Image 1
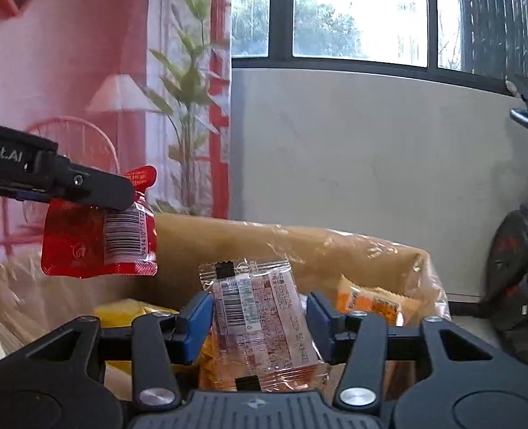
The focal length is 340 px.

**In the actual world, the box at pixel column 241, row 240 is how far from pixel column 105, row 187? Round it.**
0.16 metres

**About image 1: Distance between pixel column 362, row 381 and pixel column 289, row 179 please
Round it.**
1.52 metres

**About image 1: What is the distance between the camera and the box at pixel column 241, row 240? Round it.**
0.30 metres

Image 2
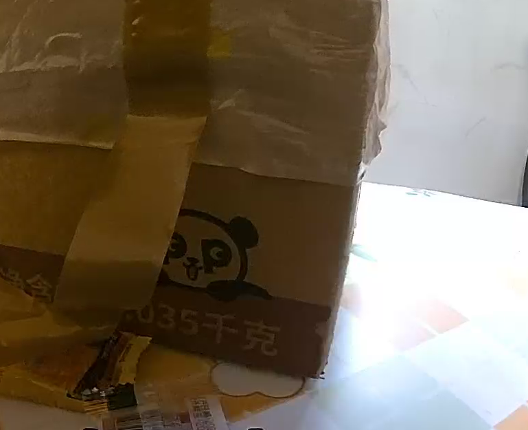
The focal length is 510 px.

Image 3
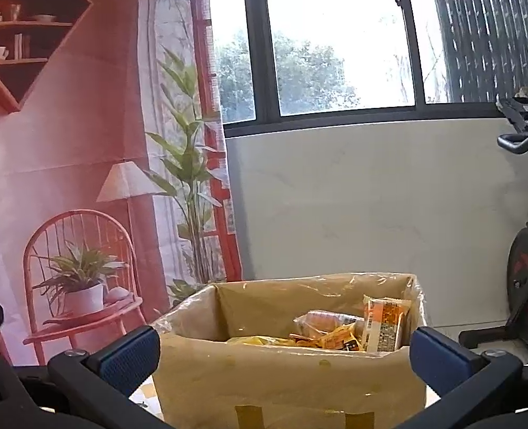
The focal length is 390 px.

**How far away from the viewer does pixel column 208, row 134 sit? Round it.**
1.53 metres

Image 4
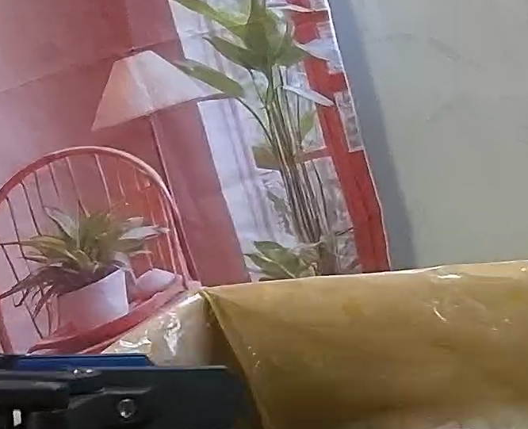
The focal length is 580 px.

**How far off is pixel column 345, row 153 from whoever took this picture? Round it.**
1.36 metres

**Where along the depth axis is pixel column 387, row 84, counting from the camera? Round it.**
1.51 metres

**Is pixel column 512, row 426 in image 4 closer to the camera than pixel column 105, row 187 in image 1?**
No

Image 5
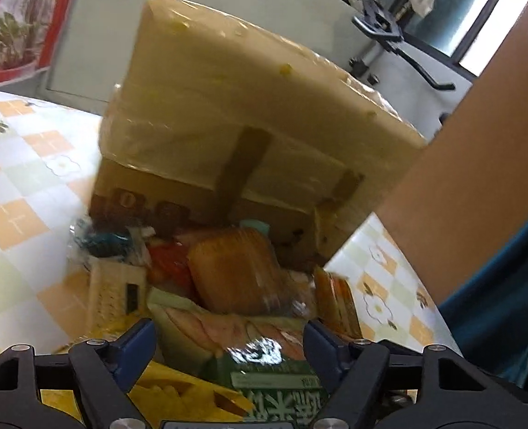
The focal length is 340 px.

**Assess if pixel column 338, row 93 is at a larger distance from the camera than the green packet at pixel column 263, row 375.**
Yes

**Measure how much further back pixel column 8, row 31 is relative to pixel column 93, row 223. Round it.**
0.51 metres

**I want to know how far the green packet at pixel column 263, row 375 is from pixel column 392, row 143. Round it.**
0.22 metres

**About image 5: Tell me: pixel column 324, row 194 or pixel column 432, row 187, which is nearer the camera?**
Pixel column 324, row 194

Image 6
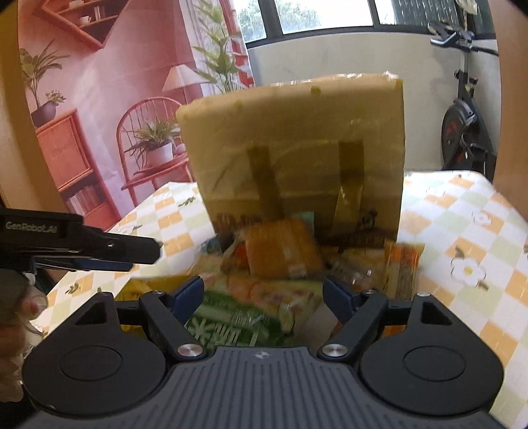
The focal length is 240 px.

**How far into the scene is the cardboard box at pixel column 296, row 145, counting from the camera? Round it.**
0.27 metres

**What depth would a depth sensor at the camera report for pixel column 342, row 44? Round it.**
1.23 metres

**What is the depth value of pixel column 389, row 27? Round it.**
1.11 metres

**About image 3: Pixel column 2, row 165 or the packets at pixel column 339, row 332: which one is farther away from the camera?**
Pixel column 2, row 165

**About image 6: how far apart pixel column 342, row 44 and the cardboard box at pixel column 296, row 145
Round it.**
1.47 metres

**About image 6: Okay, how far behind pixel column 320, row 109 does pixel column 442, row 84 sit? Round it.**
0.89 metres

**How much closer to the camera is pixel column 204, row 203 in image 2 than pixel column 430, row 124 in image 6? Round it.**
1.14 metres

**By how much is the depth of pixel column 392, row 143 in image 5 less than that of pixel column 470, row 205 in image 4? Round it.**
1.21 metres

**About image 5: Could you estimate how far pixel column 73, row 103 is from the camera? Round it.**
1.38 metres

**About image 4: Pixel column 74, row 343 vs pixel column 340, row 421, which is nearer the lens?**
Pixel column 340, row 421

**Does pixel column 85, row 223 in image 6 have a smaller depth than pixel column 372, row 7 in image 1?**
Yes

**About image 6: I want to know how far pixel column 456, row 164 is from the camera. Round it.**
1.06 metres

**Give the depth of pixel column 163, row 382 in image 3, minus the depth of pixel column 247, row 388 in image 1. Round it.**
0.27 metres

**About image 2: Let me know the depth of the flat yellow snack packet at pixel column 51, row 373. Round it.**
0.18 metres

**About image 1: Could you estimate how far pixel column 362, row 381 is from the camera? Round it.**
0.06 metres

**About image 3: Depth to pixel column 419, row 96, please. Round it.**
1.69 metres

